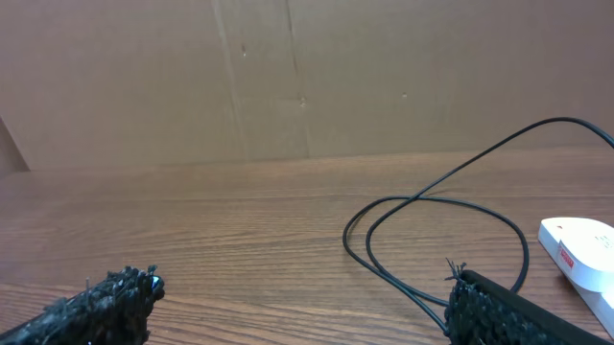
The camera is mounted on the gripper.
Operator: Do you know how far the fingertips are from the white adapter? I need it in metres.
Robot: 0.302
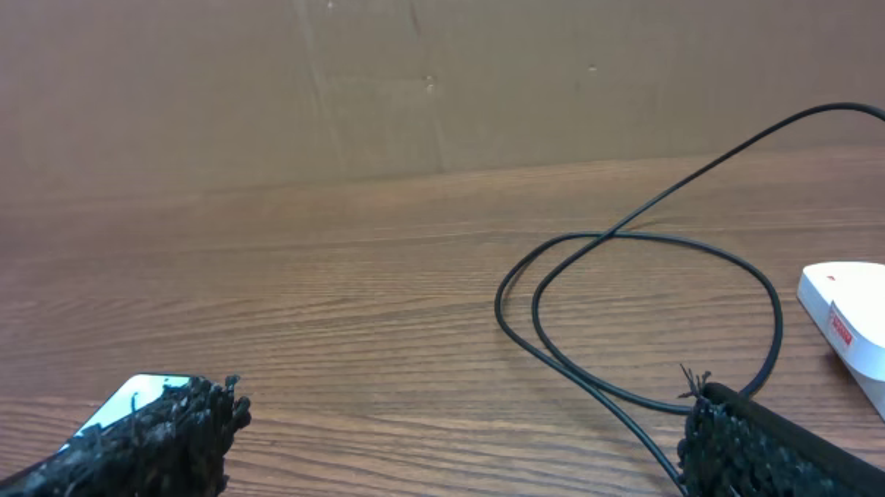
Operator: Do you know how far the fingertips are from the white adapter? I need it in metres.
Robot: 0.275
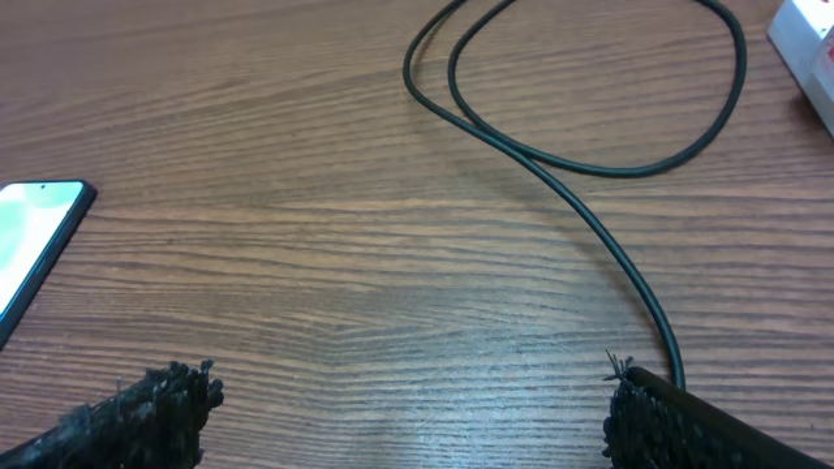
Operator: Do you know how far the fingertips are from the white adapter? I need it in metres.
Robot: 0.282
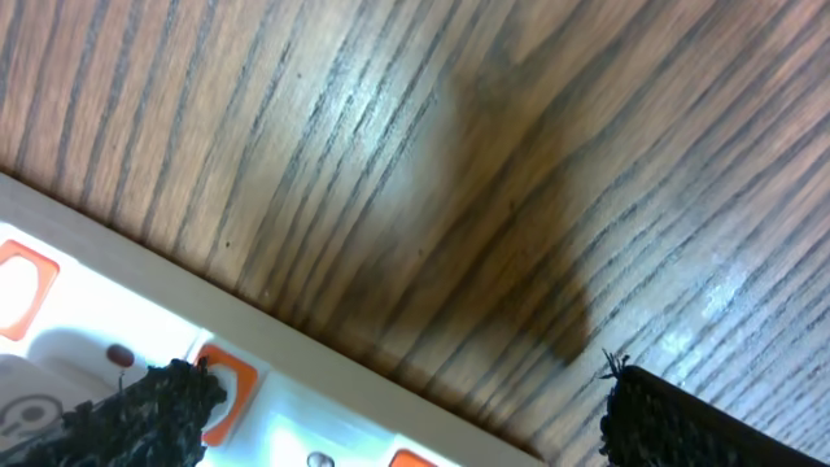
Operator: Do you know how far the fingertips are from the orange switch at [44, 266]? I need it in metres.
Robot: 0.093
